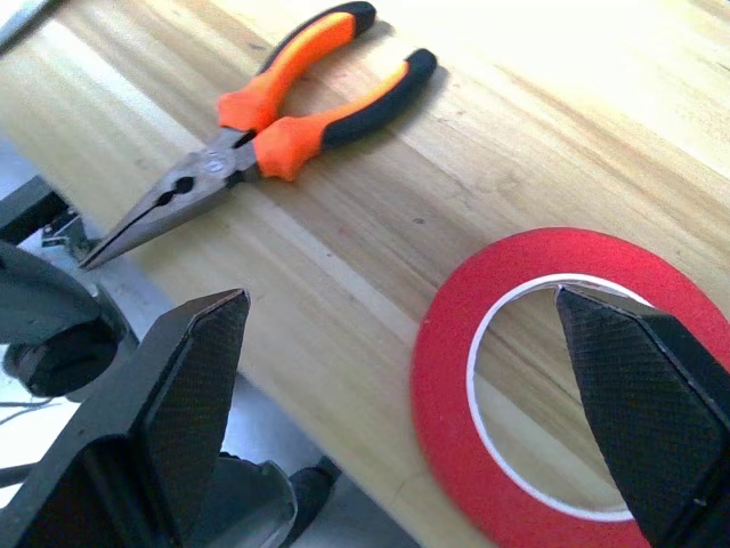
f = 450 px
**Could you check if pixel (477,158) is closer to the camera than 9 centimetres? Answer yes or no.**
no

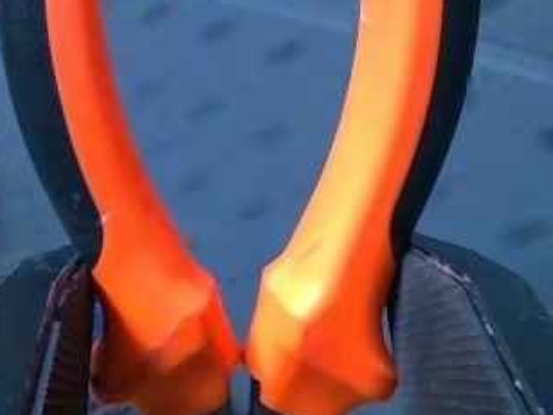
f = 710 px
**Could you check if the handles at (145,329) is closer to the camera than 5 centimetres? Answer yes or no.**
no

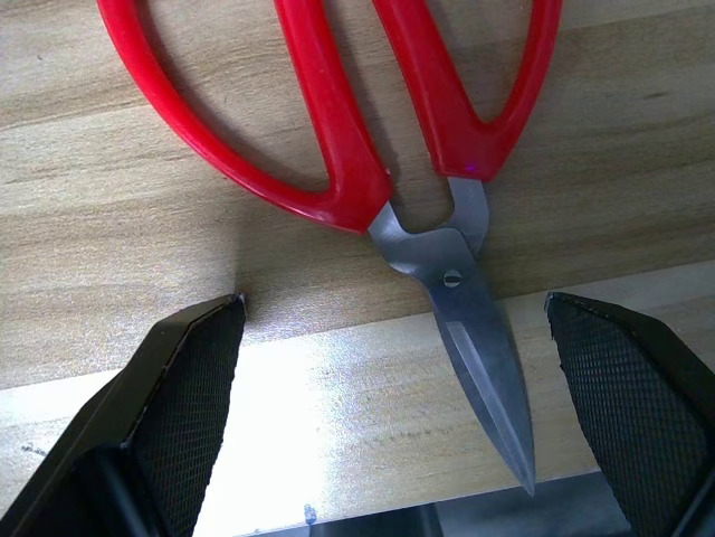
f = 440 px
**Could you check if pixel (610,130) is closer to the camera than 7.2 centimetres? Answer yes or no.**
no

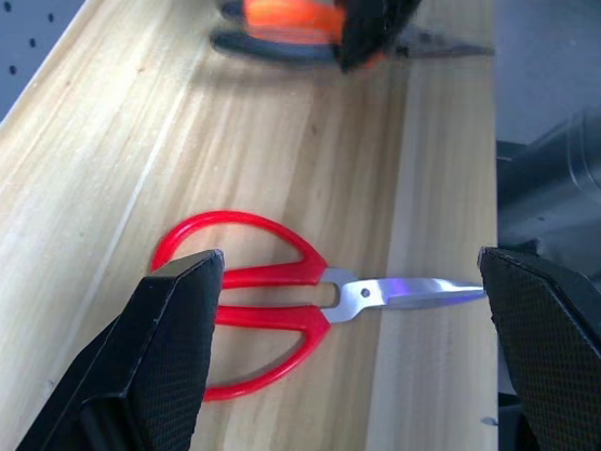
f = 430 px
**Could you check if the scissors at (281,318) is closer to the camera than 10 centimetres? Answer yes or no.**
no

